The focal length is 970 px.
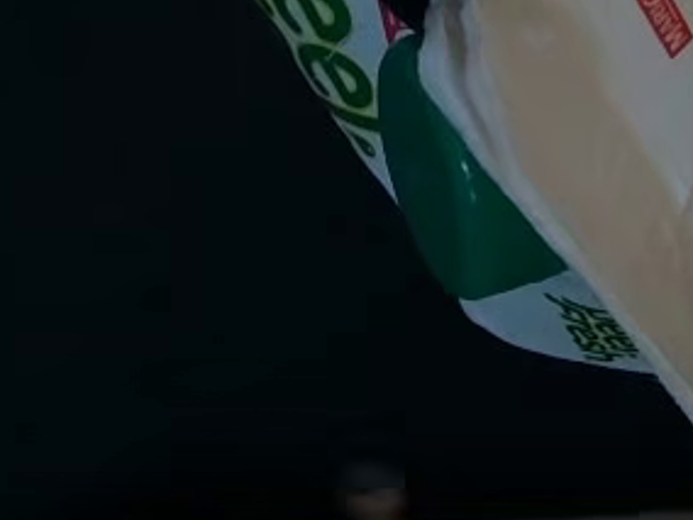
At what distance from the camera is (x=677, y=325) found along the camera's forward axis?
79 millimetres

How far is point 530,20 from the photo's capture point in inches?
2.79

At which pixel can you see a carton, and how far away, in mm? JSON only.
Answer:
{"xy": [545, 74], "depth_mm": 72}

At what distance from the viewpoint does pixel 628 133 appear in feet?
0.255

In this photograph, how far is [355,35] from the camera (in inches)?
4.48

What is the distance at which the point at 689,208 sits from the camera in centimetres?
8.3

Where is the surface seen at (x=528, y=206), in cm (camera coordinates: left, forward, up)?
(-1.4, 7.3, 0.4)

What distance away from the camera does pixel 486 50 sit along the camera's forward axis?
0.069 m

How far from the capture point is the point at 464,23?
69 mm

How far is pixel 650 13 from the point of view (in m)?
0.079
